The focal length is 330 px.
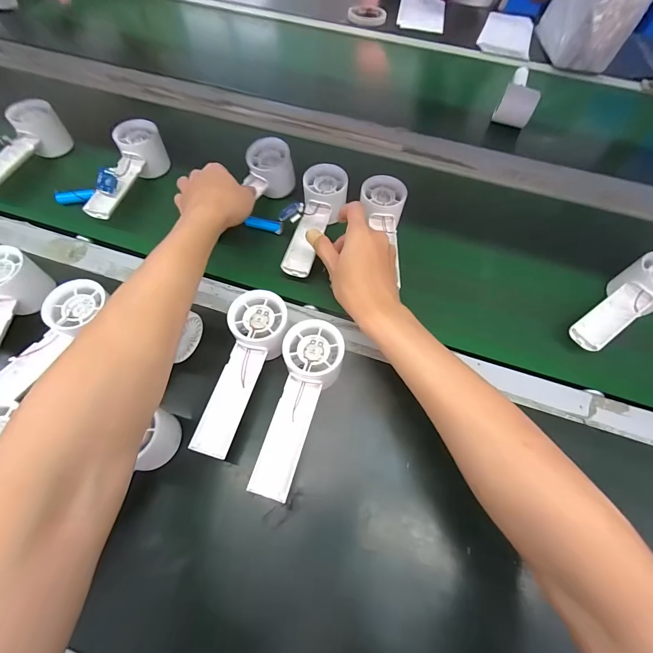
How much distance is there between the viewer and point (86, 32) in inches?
45.82

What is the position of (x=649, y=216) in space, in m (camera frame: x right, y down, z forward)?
(0.477, -0.162, 0.491)

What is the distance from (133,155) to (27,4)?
0.729 meters

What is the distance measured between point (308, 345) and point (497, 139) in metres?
0.587

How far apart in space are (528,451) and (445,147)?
51.0cm

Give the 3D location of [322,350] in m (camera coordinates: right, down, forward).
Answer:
(-0.004, 0.023, 0.322)

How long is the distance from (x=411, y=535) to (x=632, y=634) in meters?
0.281

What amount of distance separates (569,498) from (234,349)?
283mm

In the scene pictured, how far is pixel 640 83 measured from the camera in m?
0.675

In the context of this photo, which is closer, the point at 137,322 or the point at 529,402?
the point at 137,322

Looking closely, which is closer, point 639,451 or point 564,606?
point 564,606

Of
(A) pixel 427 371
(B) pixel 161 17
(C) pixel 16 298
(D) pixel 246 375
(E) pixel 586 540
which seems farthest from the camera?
(B) pixel 161 17

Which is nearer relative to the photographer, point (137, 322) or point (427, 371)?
point (137, 322)

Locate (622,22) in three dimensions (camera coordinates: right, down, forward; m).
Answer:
(0.555, -0.571, 0.624)

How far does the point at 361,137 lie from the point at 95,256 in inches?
17.83

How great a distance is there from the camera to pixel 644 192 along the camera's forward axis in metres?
0.492

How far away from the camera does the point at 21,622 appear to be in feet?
0.450

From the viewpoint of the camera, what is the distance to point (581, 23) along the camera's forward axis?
644mm

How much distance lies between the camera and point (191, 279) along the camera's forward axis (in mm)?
282

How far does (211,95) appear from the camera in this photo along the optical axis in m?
0.601

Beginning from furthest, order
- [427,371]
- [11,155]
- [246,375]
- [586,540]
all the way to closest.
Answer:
[11,155] → [246,375] → [427,371] → [586,540]

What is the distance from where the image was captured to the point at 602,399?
35.4 cm

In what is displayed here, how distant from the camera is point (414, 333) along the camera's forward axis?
28.1 centimetres
